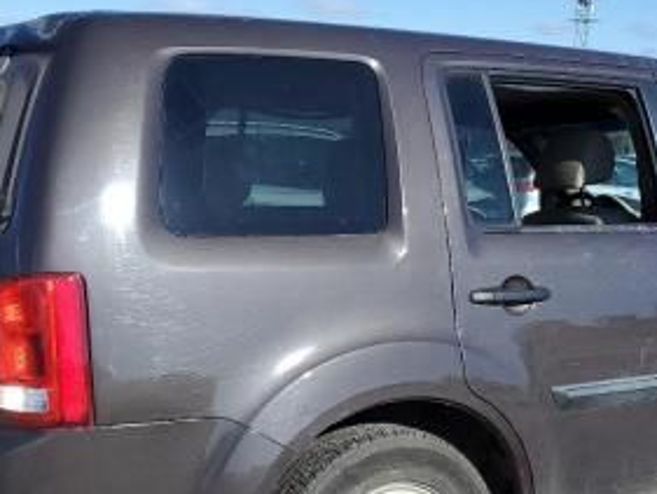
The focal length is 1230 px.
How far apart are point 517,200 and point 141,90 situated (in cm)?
125

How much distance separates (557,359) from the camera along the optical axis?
3.65m

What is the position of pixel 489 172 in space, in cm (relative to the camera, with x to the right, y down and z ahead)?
(49, -23, 372)

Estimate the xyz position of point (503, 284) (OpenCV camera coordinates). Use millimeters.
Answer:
(513, 108, 3572)

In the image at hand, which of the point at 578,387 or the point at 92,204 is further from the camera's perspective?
the point at 578,387

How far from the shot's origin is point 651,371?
3.87 m

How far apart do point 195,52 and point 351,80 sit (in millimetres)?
488

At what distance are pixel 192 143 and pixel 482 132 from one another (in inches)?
38.7

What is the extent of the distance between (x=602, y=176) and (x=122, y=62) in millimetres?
1852

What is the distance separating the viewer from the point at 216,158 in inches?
127

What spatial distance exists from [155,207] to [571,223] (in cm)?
151

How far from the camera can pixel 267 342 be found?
314 cm

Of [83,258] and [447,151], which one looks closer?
[83,258]

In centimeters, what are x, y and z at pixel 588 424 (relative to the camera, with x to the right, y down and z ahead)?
(80, 55, 373)

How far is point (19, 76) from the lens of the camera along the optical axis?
323 centimetres

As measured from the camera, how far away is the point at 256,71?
3367mm

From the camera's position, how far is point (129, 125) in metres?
3.11

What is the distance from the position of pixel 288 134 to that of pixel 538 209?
102cm

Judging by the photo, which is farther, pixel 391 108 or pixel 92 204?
pixel 391 108

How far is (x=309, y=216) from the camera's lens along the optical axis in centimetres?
335

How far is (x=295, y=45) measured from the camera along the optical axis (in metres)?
3.44
